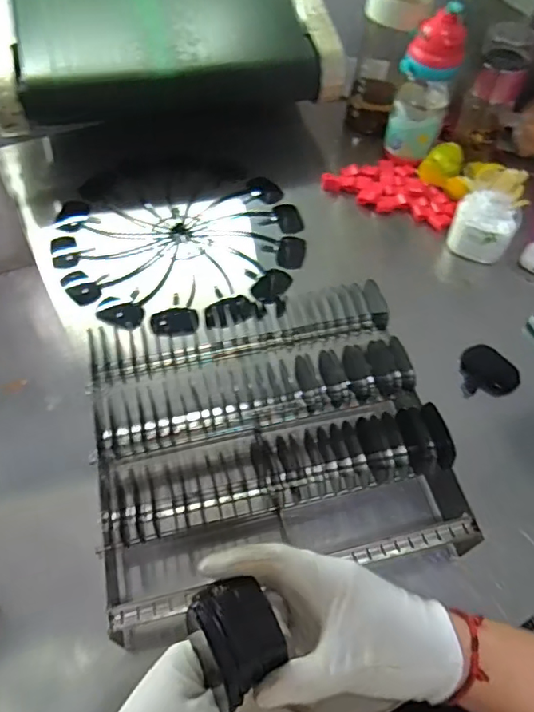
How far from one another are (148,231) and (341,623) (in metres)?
0.564

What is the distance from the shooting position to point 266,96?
2.579 feet

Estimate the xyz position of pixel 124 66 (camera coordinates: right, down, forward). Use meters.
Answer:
(-0.188, -0.380, 0.703)

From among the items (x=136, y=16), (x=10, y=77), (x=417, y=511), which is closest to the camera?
(x=417, y=511)

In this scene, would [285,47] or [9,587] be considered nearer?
[9,587]

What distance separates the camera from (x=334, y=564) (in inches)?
13.31

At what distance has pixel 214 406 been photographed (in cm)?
61.4

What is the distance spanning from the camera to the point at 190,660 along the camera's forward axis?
1.075 ft

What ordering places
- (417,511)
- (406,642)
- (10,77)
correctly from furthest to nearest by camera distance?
(10,77) > (417,511) > (406,642)

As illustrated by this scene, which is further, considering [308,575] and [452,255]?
[452,255]

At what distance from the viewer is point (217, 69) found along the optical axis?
73.8 centimetres

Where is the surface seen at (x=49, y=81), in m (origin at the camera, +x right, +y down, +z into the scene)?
(-0.278, -0.352, 0.685)

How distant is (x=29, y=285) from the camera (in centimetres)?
70.6

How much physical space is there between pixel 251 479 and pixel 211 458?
4.8 centimetres

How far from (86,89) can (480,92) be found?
0.526 m

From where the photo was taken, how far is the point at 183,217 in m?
0.740

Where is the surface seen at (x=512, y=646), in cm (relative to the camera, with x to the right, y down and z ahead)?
(14.9, 17.5, 33.1)

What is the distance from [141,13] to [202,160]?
21.6 cm

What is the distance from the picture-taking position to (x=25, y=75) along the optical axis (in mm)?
676

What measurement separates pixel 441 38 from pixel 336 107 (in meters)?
0.231

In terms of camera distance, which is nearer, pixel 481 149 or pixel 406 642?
pixel 406 642

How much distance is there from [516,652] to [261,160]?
71.7cm

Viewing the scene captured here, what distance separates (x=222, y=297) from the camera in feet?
2.180
